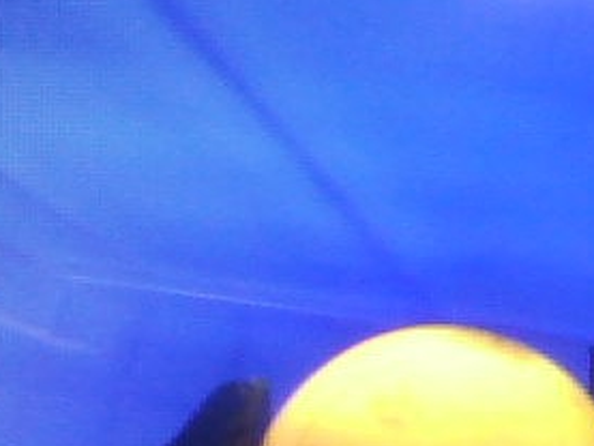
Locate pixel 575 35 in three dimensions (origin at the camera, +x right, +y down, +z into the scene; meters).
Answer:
(0.026, -0.017, 0.095)

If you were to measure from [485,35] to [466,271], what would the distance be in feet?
0.24

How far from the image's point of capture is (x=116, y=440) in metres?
0.21

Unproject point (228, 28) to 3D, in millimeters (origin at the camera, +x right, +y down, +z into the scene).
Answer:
(-7, -21, 114)

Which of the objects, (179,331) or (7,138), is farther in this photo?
(179,331)

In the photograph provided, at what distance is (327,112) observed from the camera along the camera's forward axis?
126mm

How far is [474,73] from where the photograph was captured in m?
0.11

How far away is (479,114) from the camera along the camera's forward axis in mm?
116

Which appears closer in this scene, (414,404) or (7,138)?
(414,404)

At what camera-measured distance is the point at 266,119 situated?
0.438 feet

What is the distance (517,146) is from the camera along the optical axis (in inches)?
4.73

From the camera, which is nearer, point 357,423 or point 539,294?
point 357,423

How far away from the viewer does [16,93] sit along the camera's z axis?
5.88 inches

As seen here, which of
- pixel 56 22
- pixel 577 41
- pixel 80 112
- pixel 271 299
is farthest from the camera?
pixel 271 299

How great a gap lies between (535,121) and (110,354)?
13.2 centimetres

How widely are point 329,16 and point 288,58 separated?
0.040 ft

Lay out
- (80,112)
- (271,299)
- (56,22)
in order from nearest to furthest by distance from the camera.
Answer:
(56,22) → (80,112) → (271,299)

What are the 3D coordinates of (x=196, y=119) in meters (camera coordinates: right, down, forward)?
(-0.013, -0.014, 0.140)

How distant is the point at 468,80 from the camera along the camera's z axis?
4.29 inches

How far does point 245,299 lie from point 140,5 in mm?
109

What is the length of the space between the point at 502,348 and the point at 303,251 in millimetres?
79

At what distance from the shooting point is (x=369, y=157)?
0.14m

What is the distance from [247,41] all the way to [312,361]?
0.334ft
